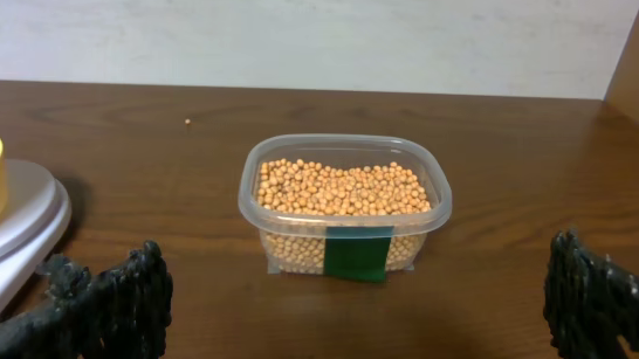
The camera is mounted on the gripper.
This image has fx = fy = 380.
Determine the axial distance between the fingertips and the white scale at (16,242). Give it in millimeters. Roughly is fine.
139 mm
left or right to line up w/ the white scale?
left
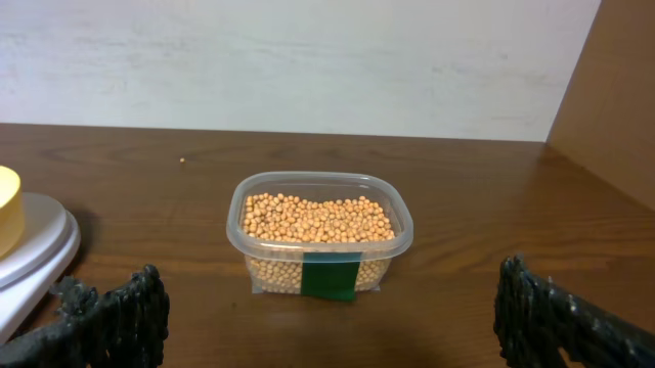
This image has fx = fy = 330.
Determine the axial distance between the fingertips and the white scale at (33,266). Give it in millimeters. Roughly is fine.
139 mm
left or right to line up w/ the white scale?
left
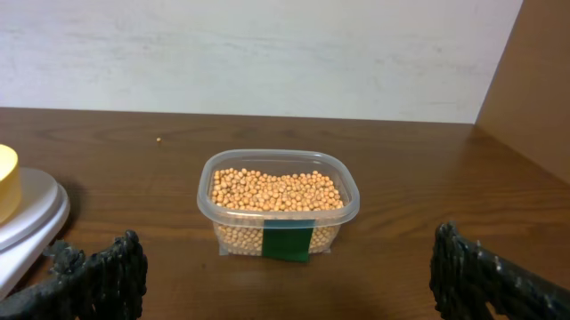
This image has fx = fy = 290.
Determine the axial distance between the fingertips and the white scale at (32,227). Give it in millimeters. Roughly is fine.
143 mm
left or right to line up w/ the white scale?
left
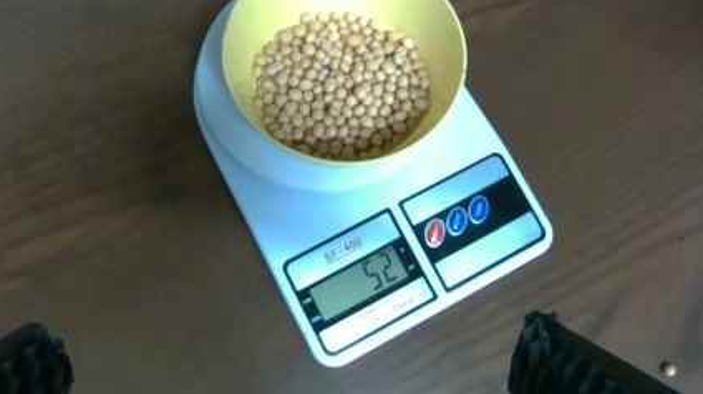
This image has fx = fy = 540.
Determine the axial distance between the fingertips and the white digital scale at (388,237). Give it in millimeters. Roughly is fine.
178 mm
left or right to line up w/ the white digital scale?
right
